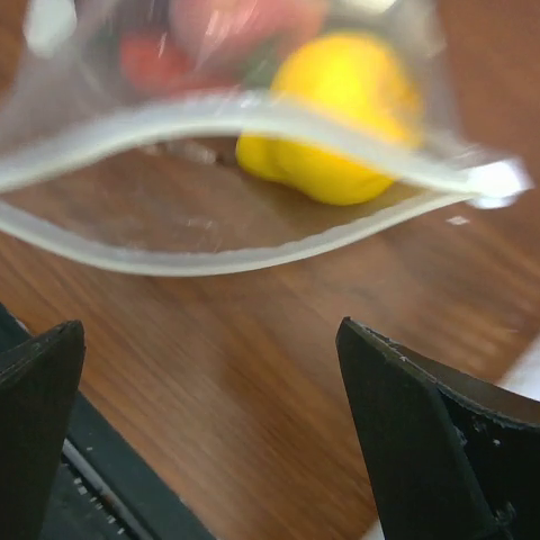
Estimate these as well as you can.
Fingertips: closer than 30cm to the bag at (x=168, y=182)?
yes

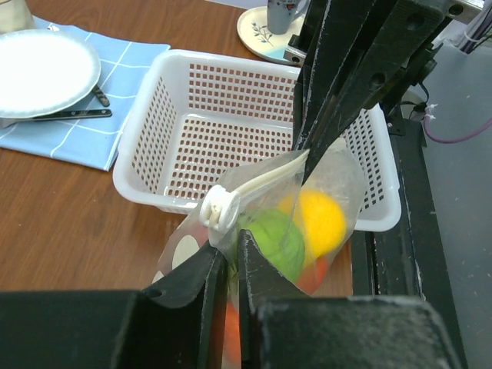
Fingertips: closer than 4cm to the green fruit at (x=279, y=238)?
no

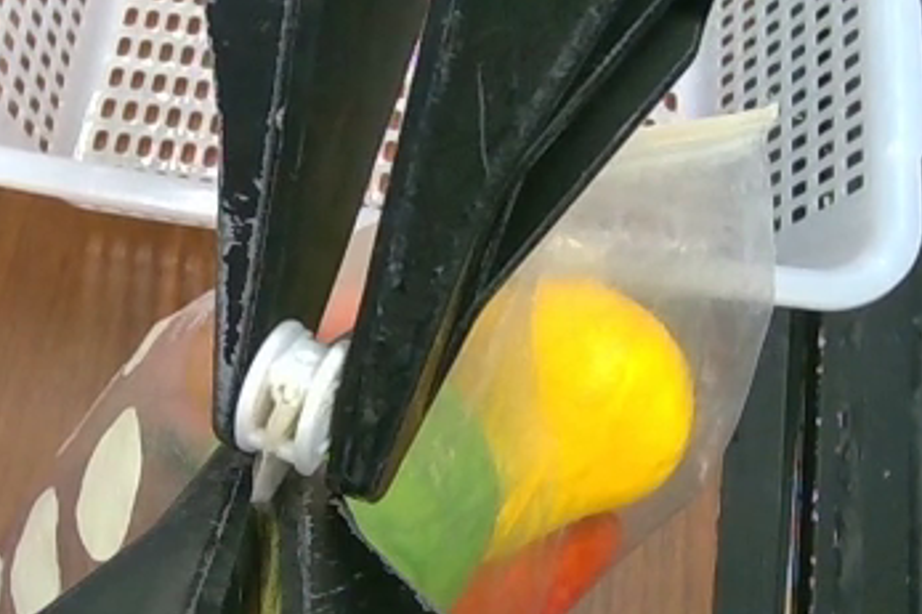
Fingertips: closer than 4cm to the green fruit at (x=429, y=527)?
no

